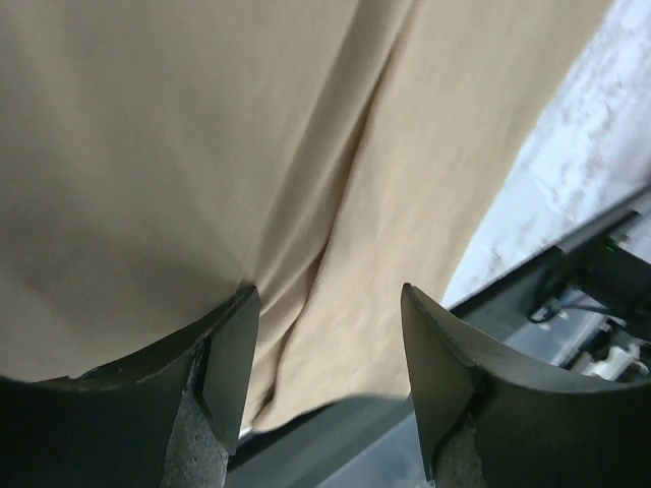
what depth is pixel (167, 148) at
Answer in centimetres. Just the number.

10.1

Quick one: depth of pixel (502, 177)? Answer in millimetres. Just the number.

222

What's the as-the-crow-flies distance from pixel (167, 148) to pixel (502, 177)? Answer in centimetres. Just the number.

18.4

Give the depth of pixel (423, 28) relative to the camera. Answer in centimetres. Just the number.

12.9

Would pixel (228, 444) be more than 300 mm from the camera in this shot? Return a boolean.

false

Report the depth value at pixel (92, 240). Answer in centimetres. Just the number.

10.3

